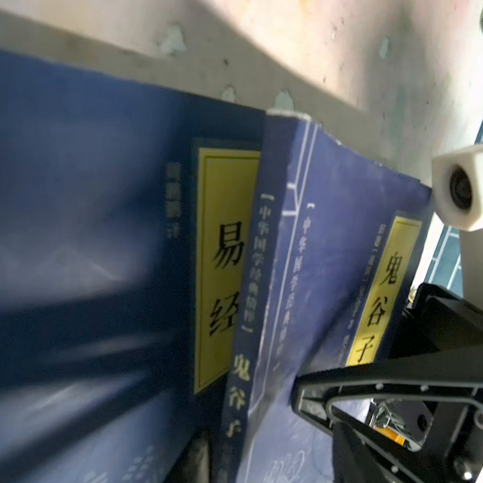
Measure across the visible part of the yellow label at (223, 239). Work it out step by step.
True span ~ 8.9 cm
Endpoints: (216, 378), (229, 149)
Span in the image = sqrt((229 - 216)**2 + (378 - 149)**2) = 229 px
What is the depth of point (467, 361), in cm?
11.4
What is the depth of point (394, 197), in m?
0.120
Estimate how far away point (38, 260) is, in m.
0.063
